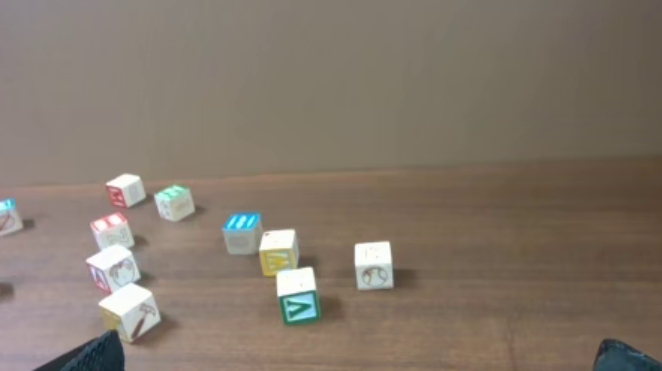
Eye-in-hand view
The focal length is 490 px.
In this image, which is closer: the yellow cube located at (277,246) or the green-faced cube located at (174,199)?
A: the yellow cube B: the green-faced cube
A
Is the breadth of the small wooden cube located at (128,307) smaller than 1 inch?
A: No B: Yes
A
How far from the green-faced cube located at (174,199) is the yellow cube located at (277,246)?
A: 7 inches B: 4 inches
A
